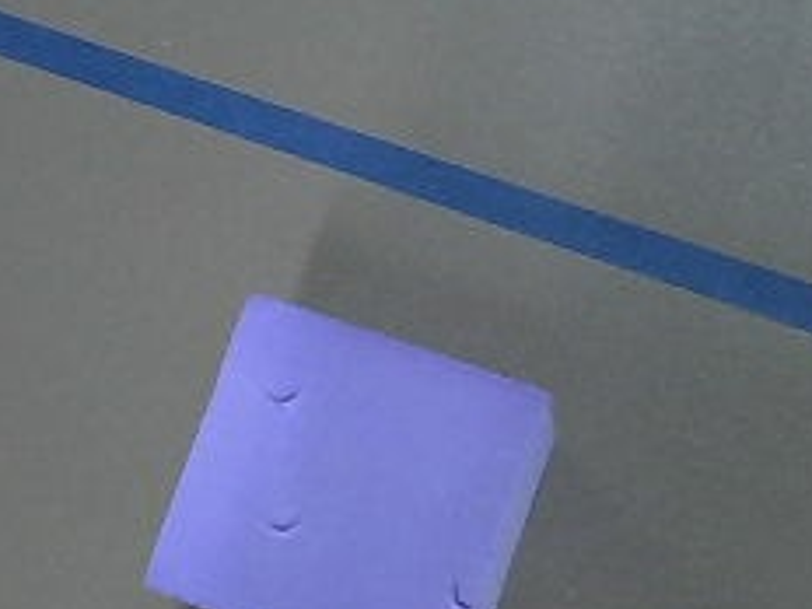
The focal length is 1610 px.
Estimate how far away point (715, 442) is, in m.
0.35
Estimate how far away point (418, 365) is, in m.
0.30
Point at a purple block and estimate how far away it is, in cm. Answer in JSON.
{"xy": [358, 481], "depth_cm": 30.1}
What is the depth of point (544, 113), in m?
0.36
